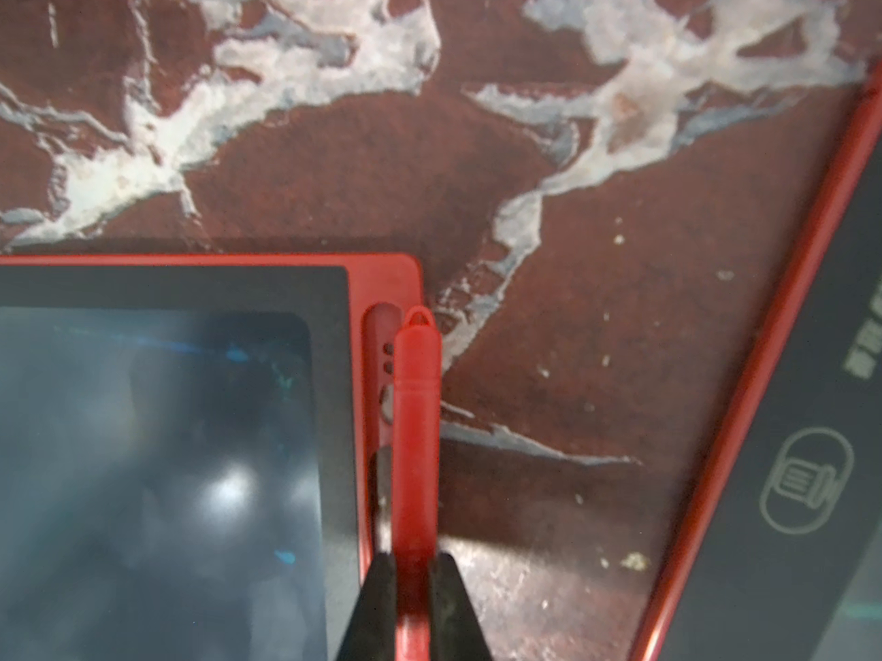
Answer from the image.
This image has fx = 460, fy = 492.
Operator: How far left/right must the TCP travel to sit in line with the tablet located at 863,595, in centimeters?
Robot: My estimate is 8.8 cm to the right.
